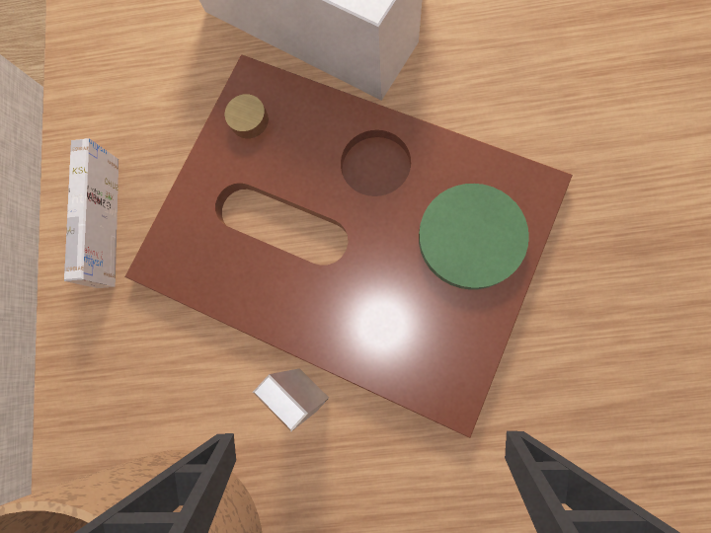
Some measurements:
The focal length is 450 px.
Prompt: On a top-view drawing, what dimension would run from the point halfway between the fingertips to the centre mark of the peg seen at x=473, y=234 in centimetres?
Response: 9.4 cm

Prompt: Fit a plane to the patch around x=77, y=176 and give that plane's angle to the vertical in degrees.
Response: 90°

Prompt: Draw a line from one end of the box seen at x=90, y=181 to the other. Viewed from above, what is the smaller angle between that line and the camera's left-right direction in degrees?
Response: 86°

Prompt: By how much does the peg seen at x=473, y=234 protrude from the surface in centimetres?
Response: 0.7 cm

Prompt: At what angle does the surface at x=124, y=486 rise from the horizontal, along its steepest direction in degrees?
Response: 88°

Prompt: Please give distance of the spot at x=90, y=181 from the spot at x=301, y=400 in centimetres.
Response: 16.1 cm

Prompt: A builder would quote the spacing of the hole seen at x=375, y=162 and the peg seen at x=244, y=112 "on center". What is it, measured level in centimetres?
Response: 7.5 cm

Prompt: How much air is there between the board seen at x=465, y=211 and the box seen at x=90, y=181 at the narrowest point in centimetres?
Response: 1.0 cm

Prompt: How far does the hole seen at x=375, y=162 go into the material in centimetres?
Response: 0.9 cm

